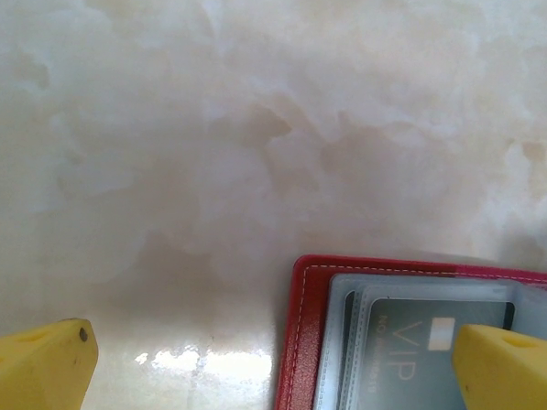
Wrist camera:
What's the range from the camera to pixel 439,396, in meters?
Approx. 0.123 m

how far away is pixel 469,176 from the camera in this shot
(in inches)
Approx. 4.9 in

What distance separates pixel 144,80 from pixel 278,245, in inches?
Approx. 2.5 in

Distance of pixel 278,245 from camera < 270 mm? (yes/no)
Yes

